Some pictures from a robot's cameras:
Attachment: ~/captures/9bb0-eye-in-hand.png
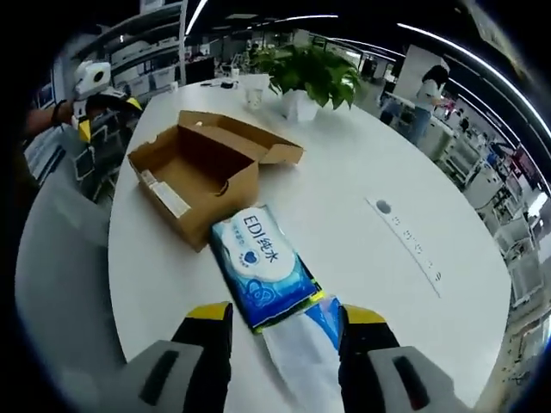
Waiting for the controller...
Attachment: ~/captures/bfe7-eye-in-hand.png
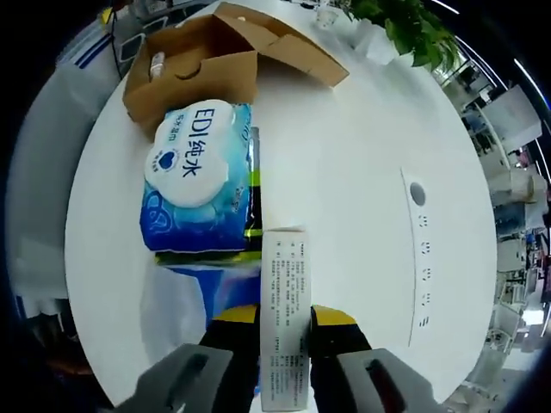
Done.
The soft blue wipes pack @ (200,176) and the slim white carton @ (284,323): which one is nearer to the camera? slim white carton
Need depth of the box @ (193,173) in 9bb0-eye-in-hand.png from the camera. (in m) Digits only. 0.370
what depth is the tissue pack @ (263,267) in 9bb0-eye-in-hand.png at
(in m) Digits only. 0.200
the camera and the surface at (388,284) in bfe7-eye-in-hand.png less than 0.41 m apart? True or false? True.
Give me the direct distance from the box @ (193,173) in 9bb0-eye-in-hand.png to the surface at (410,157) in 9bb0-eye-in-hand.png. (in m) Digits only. 0.782
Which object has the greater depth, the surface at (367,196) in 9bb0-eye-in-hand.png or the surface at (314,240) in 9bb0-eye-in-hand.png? surface at (367,196) in 9bb0-eye-in-hand.png
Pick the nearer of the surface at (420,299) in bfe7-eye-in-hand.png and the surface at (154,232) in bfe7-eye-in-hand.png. surface at (154,232) in bfe7-eye-in-hand.png
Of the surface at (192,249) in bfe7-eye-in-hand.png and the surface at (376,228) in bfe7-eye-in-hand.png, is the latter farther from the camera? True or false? True.
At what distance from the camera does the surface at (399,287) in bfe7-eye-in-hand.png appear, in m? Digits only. 0.202
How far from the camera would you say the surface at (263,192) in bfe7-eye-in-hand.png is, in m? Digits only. 0.193
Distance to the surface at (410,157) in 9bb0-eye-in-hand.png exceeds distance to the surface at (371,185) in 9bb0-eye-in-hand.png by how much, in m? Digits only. 0.170
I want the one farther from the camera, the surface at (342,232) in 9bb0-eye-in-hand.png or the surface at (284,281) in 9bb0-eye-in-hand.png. surface at (342,232) in 9bb0-eye-in-hand.png
